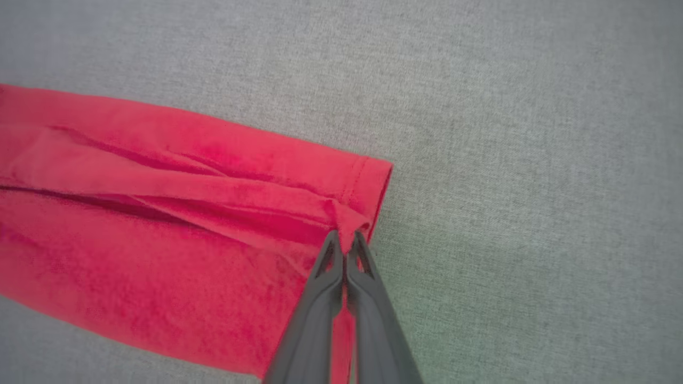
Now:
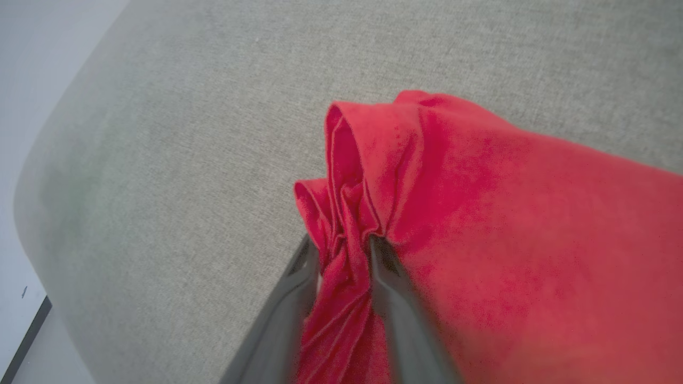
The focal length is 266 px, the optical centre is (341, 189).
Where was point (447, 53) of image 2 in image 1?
[111, 29]
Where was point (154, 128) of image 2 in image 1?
out of view
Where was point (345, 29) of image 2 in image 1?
[55, 18]
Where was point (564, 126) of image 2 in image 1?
[162, 66]
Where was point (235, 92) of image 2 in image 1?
out of view
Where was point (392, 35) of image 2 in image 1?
[83, 20]
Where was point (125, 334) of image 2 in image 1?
out of view
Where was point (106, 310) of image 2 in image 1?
out of view
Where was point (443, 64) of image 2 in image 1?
[108, 37]
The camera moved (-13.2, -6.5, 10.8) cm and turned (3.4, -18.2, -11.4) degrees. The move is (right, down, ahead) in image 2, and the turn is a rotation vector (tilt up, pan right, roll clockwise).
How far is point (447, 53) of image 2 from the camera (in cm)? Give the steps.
In image 1: (111, 29)
Lens distortion: too large to triangulate
Depth by eye ~ 13.3 cm
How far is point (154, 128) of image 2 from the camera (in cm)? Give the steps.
In image 1: out of view, so can't triangulate
Depth by eye ~ 20.2 cm
